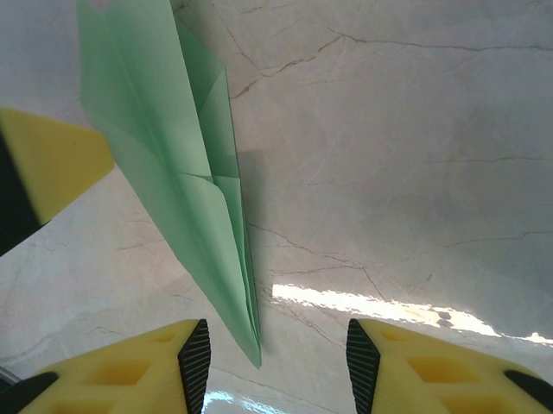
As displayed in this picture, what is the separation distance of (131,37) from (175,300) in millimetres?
142

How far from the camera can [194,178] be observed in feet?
0.519

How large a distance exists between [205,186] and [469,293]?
11.3cm

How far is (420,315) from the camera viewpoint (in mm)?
123

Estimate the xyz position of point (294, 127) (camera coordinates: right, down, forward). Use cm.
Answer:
(0.9, -3.3, 13.8)

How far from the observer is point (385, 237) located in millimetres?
125

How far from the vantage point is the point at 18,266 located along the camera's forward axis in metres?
0.307

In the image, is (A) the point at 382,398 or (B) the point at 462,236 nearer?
(A) the point at 382,398

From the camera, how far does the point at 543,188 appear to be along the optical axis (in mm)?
98

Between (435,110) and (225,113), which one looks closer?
(435,110)

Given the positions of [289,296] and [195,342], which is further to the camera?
[289,296]

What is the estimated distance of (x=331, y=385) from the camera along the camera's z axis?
0.489ft

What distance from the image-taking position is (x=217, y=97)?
154 mm

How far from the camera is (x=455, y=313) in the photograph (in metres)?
0.117

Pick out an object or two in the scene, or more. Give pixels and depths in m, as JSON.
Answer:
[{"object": "green plane", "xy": [174, 172], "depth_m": 0.165}]

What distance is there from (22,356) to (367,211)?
0.390m

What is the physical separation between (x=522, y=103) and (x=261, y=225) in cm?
10.4

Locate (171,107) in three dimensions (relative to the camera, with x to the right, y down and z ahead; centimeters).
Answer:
(-4.8, -4.8, 16.0)
